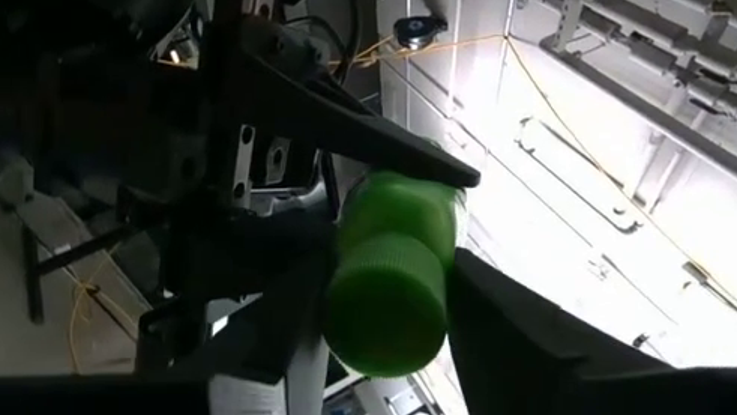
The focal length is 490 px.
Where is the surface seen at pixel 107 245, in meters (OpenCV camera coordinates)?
(-1.675, 0.245, 3.036)

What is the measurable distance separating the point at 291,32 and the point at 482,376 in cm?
12.3

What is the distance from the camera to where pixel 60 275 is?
315.9 centimetres

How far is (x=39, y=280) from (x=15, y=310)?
44.2 cm

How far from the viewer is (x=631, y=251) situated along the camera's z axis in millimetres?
2994

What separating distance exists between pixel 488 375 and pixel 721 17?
247.5 centimetres

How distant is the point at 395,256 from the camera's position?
9.2 cm

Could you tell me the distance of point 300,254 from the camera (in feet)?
0.47

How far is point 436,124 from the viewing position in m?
4.26

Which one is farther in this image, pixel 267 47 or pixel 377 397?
pixel 377 397

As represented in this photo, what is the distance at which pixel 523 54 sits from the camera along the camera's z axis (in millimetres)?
3087

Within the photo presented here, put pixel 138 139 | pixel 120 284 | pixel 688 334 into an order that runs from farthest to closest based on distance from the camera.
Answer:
pixel 120 284 > pixel 688 334 > pixel 138 139

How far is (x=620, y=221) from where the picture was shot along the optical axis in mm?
2948

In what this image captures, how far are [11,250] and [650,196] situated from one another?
3.57 m

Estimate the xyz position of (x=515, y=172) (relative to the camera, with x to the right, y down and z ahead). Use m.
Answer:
(1.068, -0.262, 3.597)

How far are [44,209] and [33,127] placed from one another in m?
3.65

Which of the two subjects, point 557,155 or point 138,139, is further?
point 557,155

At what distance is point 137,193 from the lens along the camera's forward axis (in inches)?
6.06

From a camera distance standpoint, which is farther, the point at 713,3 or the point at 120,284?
the point at 120,284

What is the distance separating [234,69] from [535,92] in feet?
10.71

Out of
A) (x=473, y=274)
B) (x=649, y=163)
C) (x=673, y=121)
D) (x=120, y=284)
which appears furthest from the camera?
(x=120, y=284)

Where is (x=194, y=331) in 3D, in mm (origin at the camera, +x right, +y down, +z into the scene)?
(-58, 41, 160)

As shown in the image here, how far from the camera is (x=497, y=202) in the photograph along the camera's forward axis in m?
3.94
